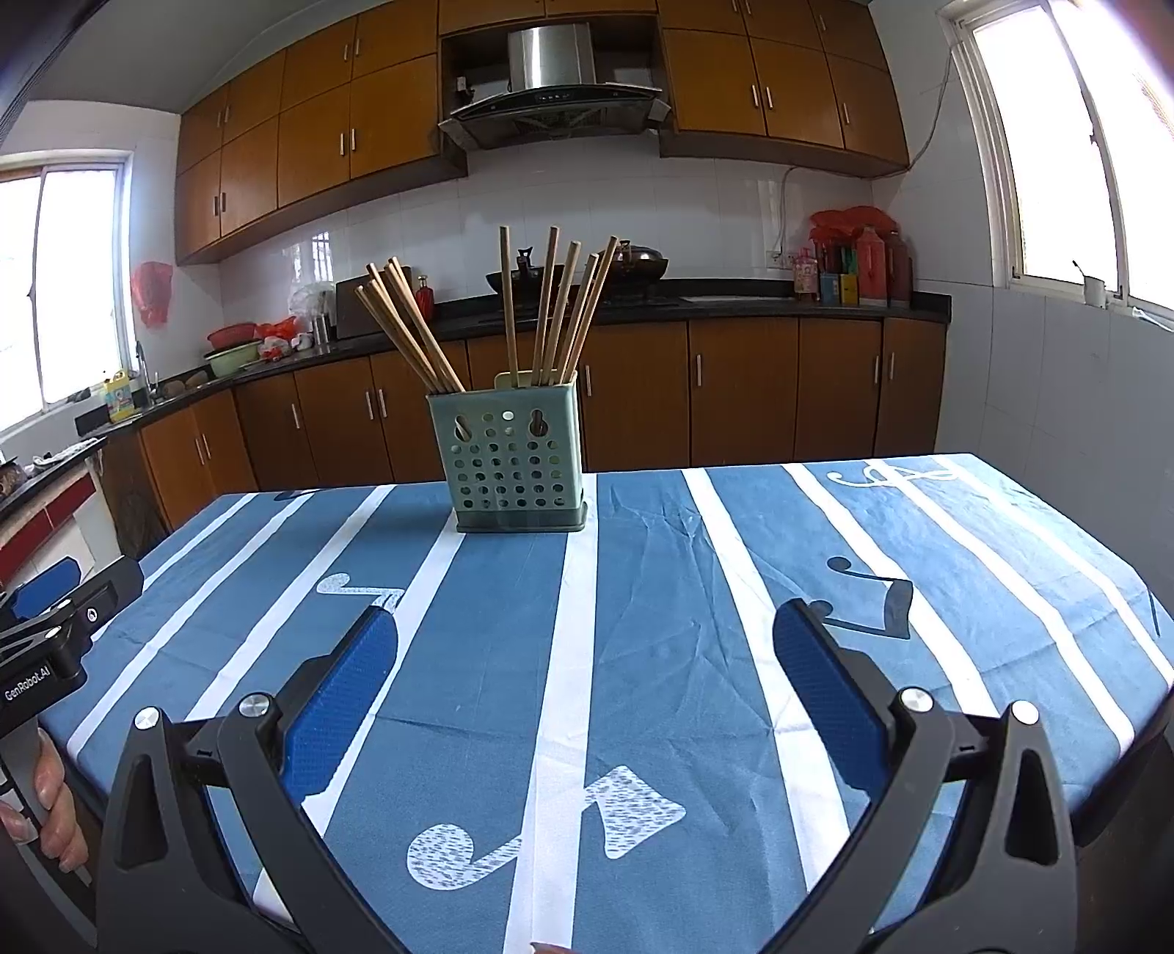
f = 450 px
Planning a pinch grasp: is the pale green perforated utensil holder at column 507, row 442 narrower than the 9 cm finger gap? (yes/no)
No.
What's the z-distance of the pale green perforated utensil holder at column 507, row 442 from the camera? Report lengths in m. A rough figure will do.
0.40 m.
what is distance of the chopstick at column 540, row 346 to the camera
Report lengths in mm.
354 mm.
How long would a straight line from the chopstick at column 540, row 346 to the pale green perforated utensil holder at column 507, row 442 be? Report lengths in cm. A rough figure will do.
9 cm.
